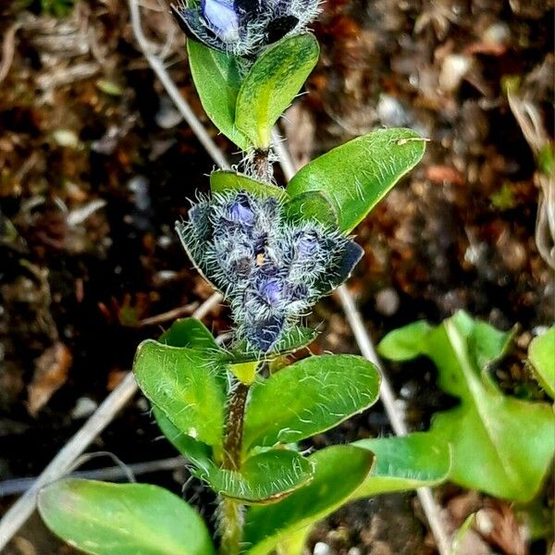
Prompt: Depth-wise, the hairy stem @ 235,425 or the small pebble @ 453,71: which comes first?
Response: The nearer one is the hairy stem.

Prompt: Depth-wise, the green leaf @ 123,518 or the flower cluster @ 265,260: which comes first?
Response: The nearer one is the flower cluster.

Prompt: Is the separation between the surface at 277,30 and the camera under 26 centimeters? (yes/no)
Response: Yes

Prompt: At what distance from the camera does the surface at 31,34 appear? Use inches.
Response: Maybe 6.4 inches.

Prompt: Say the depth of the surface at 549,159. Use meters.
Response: The camera is 0.159 meters from the surface at 549,159.

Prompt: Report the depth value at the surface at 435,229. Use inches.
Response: Looks like 6.2 inches.

